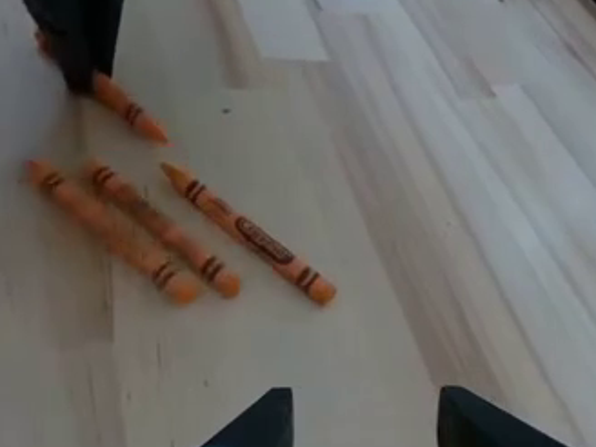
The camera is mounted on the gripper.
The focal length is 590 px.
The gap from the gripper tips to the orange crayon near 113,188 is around 171 millimetres.
